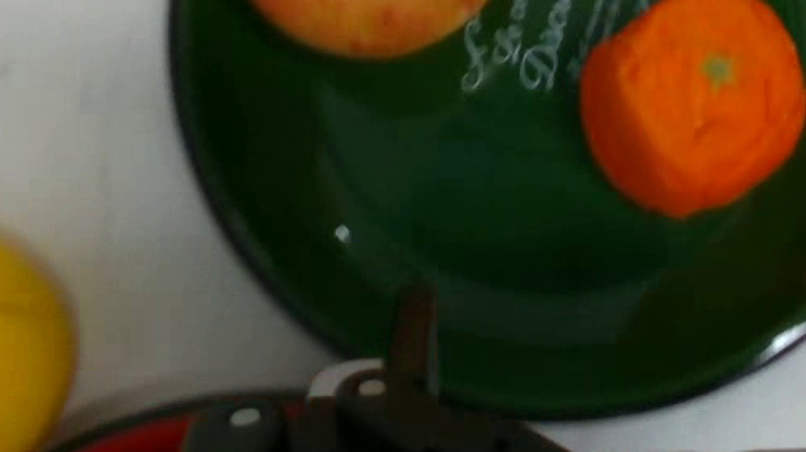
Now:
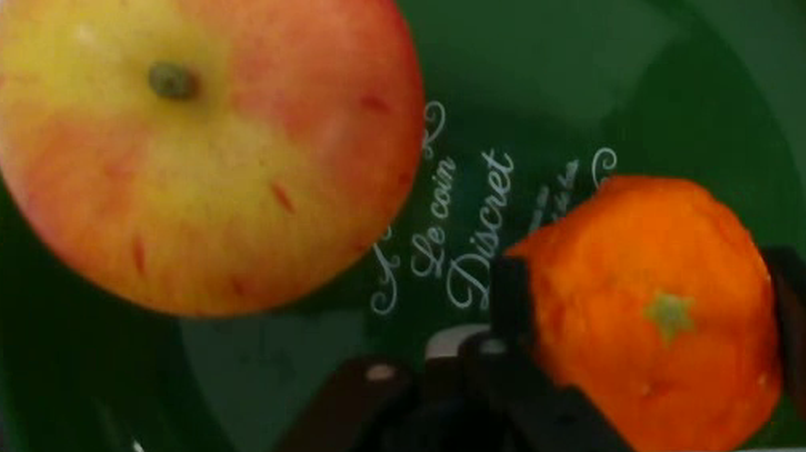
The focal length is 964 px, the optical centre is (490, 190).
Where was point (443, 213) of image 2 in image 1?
[520, 15]
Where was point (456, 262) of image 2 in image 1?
[529, 51]
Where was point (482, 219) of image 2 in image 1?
[550, 20]
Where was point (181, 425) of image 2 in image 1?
[317, 160]
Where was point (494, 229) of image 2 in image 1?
[559, 27]
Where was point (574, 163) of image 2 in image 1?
out of view
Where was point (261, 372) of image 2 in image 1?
[377, 127]
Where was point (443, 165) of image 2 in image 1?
out of view
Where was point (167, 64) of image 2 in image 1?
out of view
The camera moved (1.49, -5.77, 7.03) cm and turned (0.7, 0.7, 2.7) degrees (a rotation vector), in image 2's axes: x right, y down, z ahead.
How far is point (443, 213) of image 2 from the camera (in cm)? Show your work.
In image 1: (520, 15)
Lens distortion: small
Corrected for the turn = (520, 15) rotated by (-0.7, -0.7, -2.7) degrees = (500, 26)
Shift in y = 26 - 213 = -187 px
Pixels from centre = 26 - 190 = -164 px
Depth = (focal length · move down - pixels from centre · move ahead) / shift = (964 · (-5.77) - (-164) · 7.03) / (-187) = (-5562.28 - (-1152.92)) / (-187) = -4409.36 / (-187) = 23.6 cm
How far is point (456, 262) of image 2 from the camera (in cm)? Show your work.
In image 1: (529, 51)
Lens distortion: small
Corrected for the turn = (529, 51) rotated by (-0.7, -0.7, -2.7) degrees = (511, 62)
Shift in y = 62 - 262 = -200 px
Pixels from centre = 62 - 190 = -128 px
Depth = (focal length · move down - pixels from centre · move ahead) / shift = (964 · (-5.77) - (-128) · 7.03) / (-200) = (-5562.28 - (-899.84)) / (-200) = -4662.44 / (-200) = 23.3 cm
